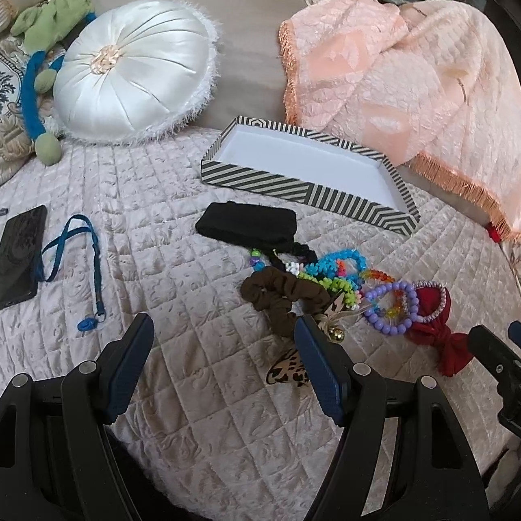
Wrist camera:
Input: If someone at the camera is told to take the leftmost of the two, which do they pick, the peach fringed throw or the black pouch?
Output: The black pouch.
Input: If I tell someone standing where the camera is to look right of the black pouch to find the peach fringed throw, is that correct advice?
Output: Yes.
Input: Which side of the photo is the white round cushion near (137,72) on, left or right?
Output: Left.
